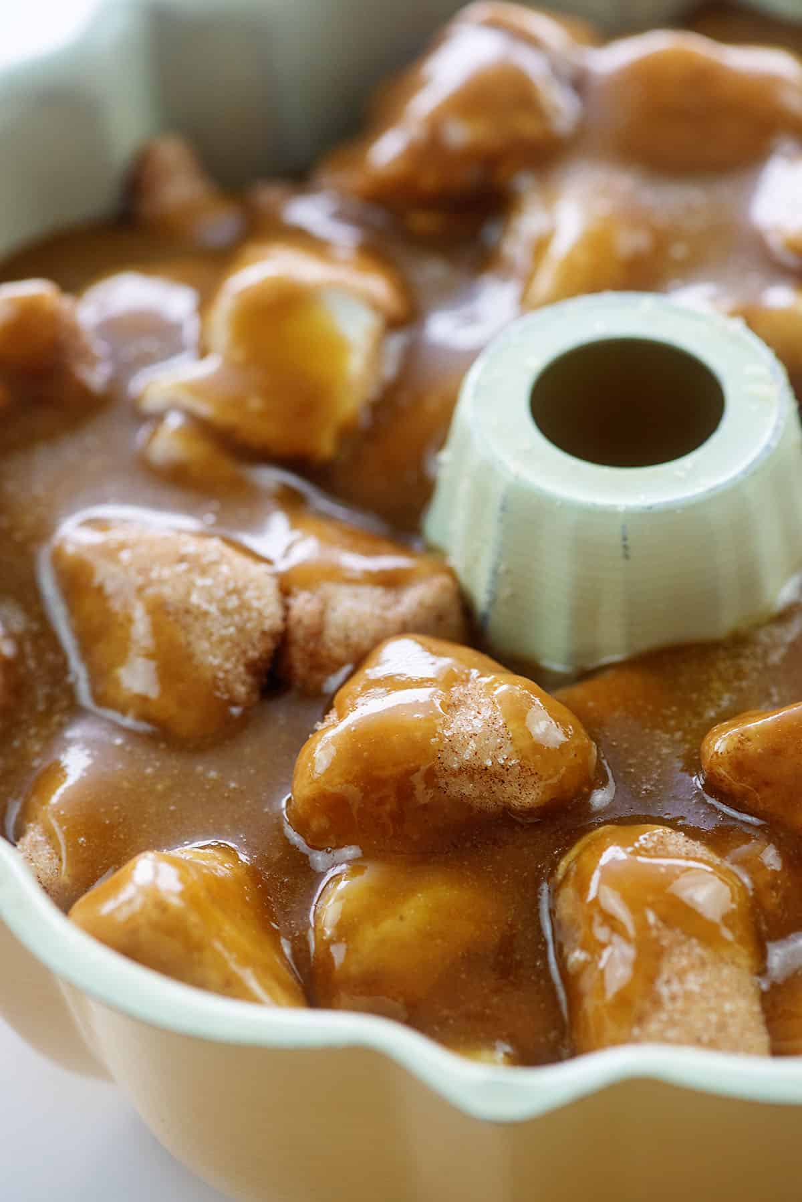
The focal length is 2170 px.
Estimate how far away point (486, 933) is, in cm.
30.6
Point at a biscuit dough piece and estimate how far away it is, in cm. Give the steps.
Pixel: (434, 753)
Edge pixels: (293, 781), (581, 726)
Apparent size = sqrt((581 - 293)**2 + (781 - 726)**2) = 293 px
Actual size ~ 4.2 cm
Distance from the camera = focal length * actual size / apparent size = 2170 * 4.2 / 293 = 31.1 cm
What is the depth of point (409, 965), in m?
0.301
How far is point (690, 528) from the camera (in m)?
0.332
